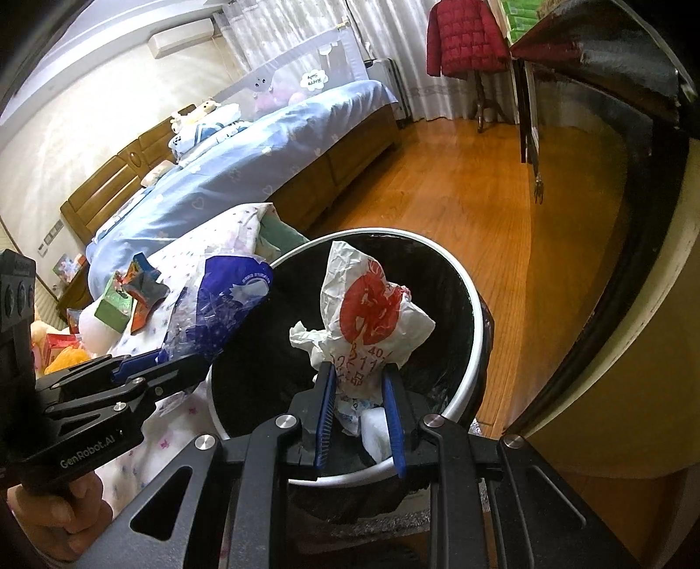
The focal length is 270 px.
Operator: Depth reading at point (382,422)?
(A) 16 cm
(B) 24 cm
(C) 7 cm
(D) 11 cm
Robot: D
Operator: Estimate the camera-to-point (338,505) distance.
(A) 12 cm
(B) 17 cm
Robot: A
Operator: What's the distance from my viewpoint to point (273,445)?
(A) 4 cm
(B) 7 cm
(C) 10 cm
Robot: B
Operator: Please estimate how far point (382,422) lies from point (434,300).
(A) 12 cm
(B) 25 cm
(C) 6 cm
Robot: A
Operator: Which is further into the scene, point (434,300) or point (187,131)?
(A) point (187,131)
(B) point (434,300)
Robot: A
